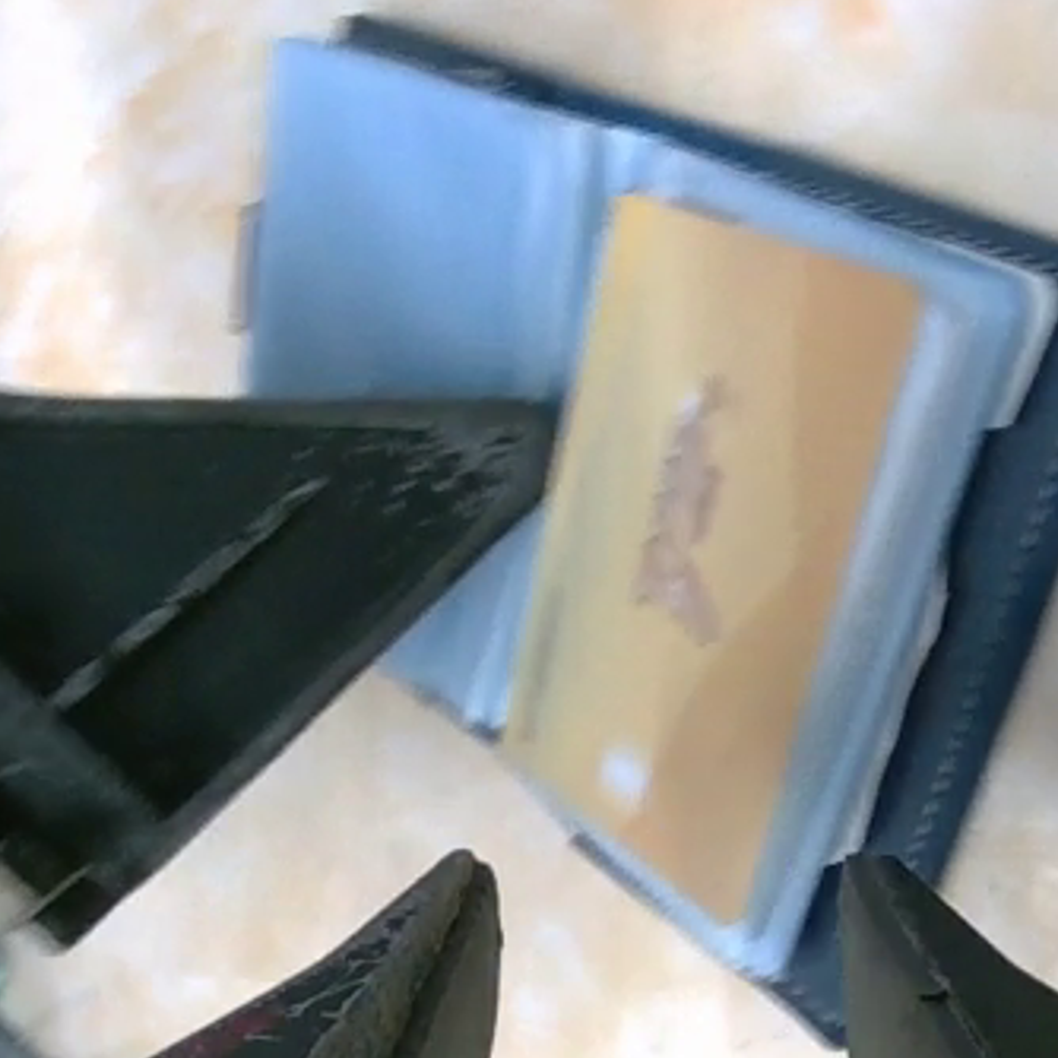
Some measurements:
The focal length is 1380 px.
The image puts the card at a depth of 16.4 centimetres.
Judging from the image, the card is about 8.4 centimetres long.
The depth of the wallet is 19.9 centimetres.
